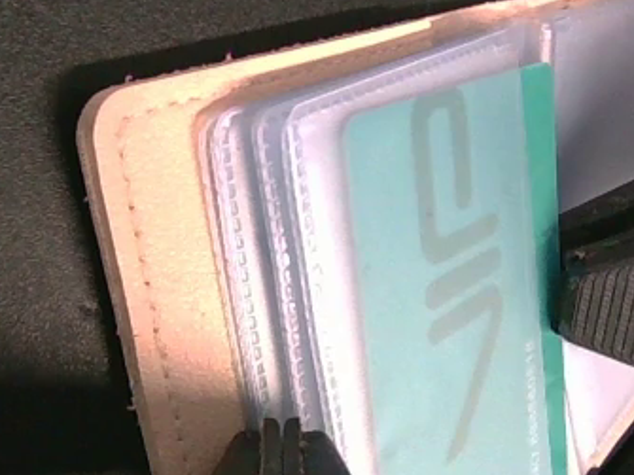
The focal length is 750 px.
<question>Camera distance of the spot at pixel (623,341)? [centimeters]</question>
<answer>approx. 13 cm</answer>
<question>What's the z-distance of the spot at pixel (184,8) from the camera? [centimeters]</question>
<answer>approx. 9 cm</answer>
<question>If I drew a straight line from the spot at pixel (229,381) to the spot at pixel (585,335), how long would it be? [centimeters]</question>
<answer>approx. 7 cm</answer>
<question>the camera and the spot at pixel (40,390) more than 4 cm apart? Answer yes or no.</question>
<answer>yes</answer>
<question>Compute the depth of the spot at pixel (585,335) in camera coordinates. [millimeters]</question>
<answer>approx. 132 mm</answer>
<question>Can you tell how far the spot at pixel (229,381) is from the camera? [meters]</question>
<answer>approx. 0.09 m</answer>
